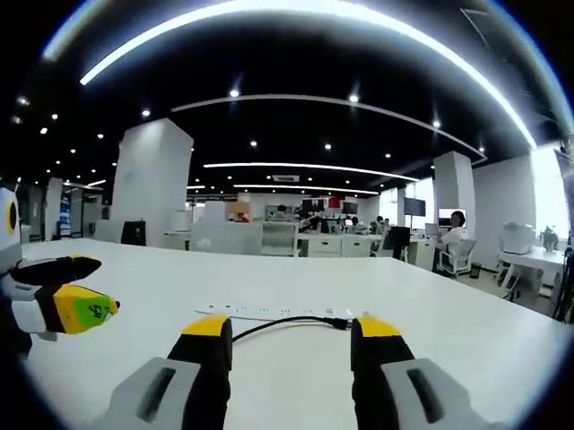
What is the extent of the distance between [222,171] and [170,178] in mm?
2640

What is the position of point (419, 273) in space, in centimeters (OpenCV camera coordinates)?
(52.4, 18.3, 61.9)

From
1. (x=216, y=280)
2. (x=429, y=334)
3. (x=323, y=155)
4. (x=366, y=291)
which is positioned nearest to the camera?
(x=429, y=334)

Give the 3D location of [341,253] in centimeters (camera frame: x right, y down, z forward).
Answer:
(67.2, 33.2, 236.2)

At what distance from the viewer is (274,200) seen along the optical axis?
5.608m

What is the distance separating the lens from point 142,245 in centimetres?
214.0

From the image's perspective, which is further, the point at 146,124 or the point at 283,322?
the point at 146,124

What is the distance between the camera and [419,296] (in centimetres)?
39.4

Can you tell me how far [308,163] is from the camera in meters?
5.210

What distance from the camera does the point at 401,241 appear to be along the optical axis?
210.2cm

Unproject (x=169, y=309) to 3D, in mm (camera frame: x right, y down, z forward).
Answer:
(-242, 166, 306)

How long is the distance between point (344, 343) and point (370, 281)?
35.7 cm

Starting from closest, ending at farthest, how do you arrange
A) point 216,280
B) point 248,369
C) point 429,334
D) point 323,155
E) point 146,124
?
point 248,369, point 429,334, point 216,280, point 146,124, point 323,155

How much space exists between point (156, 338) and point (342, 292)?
43.9cm

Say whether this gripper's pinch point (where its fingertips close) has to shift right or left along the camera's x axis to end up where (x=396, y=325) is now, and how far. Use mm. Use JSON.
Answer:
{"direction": "right", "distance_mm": 190}

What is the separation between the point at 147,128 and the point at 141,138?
192 mm

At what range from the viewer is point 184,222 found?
236.1 cm

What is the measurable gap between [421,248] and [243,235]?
2606 millimetres

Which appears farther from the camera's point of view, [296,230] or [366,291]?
[296,230]

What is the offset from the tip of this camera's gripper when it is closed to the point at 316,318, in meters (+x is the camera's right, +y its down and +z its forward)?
(0.038, 0.107, 0.184)

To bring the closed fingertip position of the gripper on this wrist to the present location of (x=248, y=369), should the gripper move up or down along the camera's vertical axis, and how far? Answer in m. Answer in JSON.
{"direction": "down", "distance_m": 0.122}

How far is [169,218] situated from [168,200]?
1.001ft

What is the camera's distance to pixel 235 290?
1.524 feet

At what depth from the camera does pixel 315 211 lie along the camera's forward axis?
5265 mm

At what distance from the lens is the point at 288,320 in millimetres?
298

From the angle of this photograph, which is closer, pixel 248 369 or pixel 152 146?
pixel 248 369

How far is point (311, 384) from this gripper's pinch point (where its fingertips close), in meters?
0.131
